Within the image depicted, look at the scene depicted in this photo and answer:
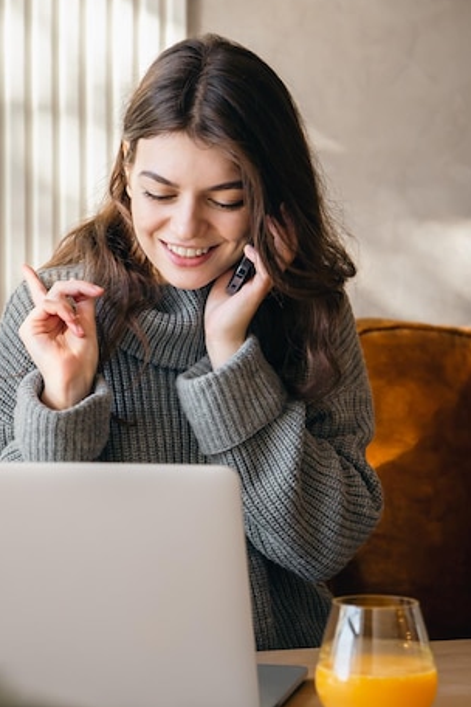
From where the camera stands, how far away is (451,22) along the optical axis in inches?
116

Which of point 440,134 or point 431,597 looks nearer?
point 431,597

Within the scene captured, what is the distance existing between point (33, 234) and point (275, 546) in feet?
4.64

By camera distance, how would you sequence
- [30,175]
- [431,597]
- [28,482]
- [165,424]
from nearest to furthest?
[28,482] → [165,424] → [431,597] → [30,175]

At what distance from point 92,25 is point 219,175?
133 cm

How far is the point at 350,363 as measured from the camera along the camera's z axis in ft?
5.52

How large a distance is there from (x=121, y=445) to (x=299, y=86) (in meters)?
1.50

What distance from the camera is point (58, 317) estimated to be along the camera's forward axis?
1527 mm

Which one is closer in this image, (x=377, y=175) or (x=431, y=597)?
(x=431, y=597)

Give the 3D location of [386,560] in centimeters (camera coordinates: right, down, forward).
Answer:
(25, 34, 201)

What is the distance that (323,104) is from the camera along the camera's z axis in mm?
2876

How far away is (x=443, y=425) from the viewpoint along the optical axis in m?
2.04

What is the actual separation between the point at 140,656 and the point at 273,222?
32.1 inches

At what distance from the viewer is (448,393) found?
80.9 inches

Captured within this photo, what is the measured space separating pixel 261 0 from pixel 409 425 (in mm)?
1242

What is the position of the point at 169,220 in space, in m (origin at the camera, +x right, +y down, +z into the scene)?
(-0.08, -0.17, 1.56)

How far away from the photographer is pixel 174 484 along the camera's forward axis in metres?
0.86

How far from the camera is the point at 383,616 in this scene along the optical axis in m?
0.82

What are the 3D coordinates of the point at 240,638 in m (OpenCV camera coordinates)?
(0.00, 0.20, 0.87)

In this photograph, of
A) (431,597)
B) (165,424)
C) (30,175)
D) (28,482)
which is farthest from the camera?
(30,175)

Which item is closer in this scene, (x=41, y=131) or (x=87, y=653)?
(x=87, y=653)

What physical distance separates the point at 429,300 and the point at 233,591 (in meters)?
2.16

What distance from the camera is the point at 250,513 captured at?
151 cm
